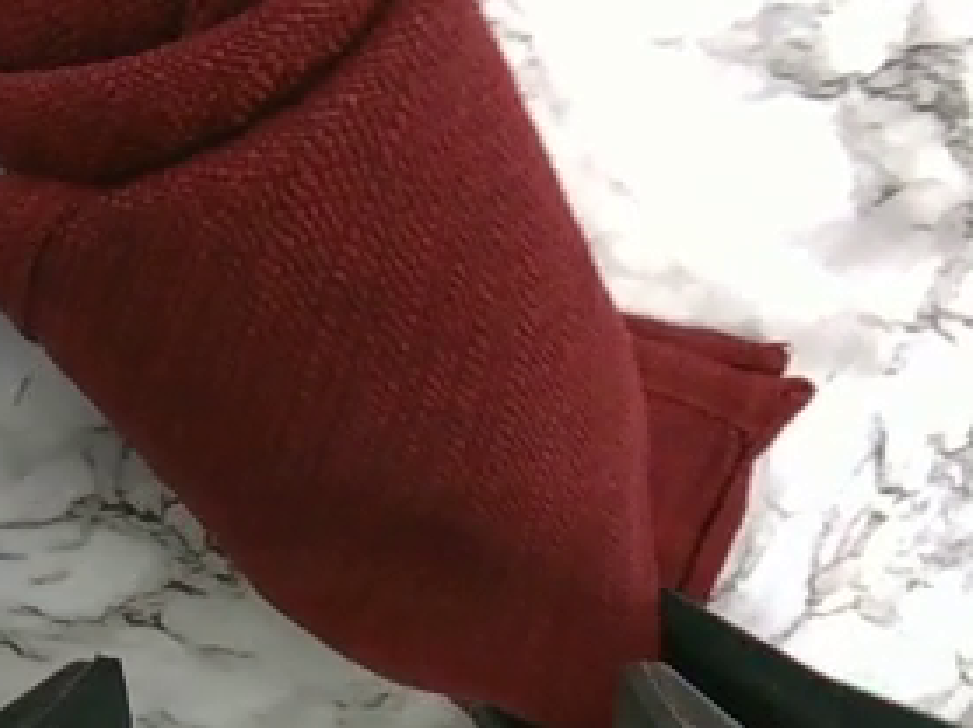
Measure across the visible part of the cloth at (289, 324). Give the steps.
Real size ≈ 5.6 cm
Edge pixels: (145, 457), (523, 109)
Apparent size = √((523 - 145)² + (457 - 109)²) = 514 px
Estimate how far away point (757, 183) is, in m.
0.227
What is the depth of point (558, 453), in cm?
16.1
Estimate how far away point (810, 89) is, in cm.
22.4
